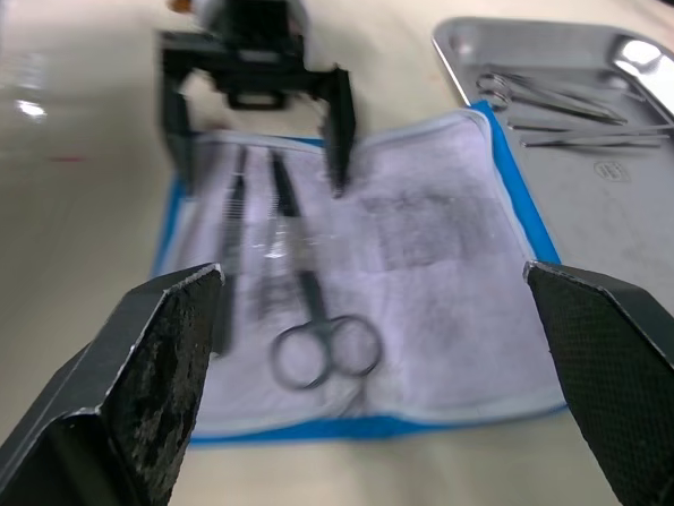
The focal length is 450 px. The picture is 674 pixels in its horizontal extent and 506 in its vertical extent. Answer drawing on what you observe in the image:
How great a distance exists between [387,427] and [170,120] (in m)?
0.175

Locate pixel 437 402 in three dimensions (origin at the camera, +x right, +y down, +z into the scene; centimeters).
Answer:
(3.9, 5.8, 17.3)

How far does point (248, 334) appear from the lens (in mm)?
182

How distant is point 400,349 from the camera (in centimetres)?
18.5

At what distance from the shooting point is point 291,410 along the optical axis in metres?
0.167

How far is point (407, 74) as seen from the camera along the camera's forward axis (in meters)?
0.317

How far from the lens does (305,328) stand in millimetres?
187

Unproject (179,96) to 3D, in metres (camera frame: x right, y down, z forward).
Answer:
(-0.081, -0.081, 0.226)

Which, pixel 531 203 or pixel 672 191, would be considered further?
pixel 672 191

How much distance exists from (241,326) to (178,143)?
9.9 centimetres

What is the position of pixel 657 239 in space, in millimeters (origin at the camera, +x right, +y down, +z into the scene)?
(187, -8, 259)

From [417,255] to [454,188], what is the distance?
49mm

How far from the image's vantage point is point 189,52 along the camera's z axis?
0.231 meters

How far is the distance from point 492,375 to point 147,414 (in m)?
0.145

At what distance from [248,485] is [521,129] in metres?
0.270

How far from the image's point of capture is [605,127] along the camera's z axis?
1.052ft

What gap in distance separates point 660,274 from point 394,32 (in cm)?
25.4

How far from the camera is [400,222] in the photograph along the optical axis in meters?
0.221

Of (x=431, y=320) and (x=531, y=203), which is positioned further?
(x=531, y=203)

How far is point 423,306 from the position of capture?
0.195 metres

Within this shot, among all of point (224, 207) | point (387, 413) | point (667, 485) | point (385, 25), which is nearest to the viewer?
point (667, 485)

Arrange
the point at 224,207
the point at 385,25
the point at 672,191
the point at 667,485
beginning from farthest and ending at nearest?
the point at 385,25 → the point at 672,191 → the point at 224,207 → the point at 667,485
